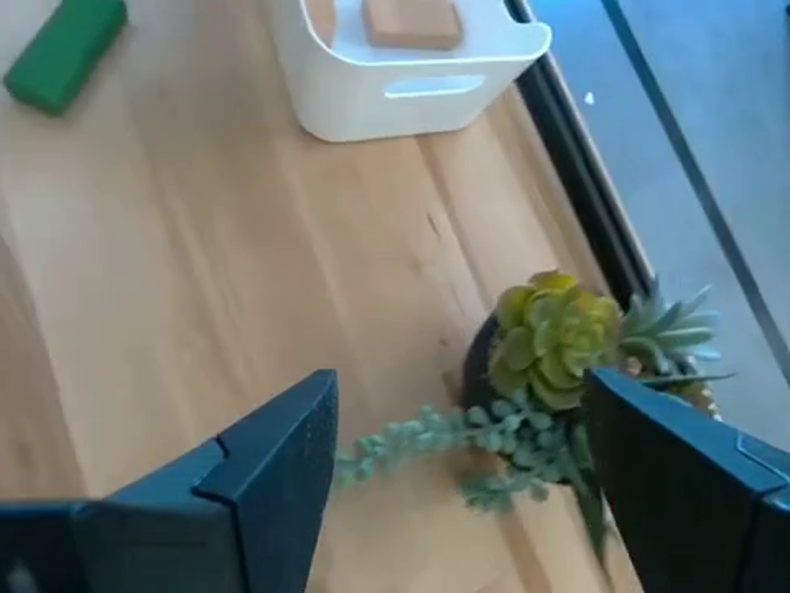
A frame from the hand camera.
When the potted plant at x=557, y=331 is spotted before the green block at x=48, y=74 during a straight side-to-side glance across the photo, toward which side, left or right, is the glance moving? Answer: left
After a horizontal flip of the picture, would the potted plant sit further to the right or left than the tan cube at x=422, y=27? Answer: left
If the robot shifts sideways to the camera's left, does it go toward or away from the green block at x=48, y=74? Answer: toward
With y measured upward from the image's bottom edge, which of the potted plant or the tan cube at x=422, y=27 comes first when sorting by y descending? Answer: the tan cube
